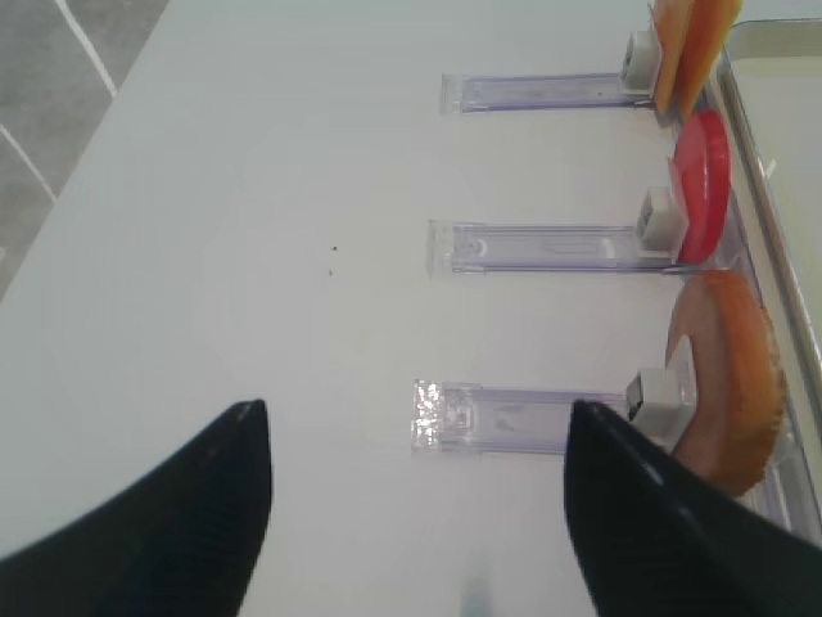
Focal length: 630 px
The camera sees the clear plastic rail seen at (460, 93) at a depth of 49.1 centimetres.
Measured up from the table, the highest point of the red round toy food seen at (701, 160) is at 8.0 centimetres.
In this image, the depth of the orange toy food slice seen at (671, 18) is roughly 40.8 centimetres.
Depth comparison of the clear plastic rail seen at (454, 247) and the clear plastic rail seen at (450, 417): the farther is the clear plastic rail seen at (454, 247).
